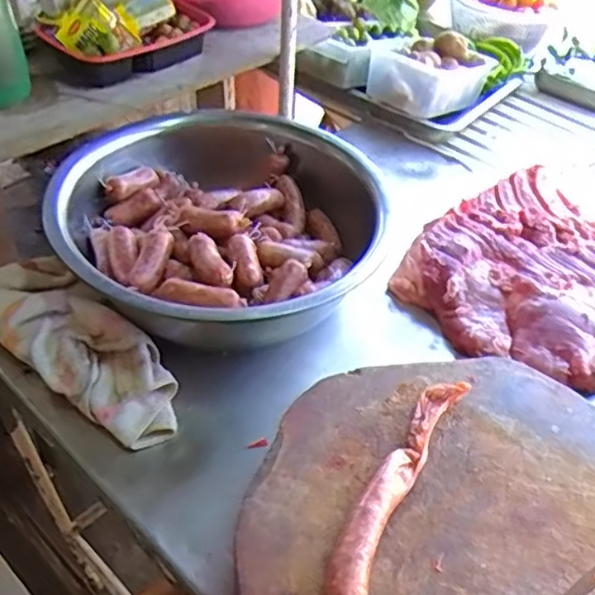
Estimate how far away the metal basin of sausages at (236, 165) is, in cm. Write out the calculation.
Edges: (42, 225), (389, 225)
True size ≈ 41.4 cm
Size in the image = 389 - 42 = 347 px
Focal length ≈ 630 px
Distance = focal length · true size / size in the image = 630 · 41.4 / 347 = 75.2 cm
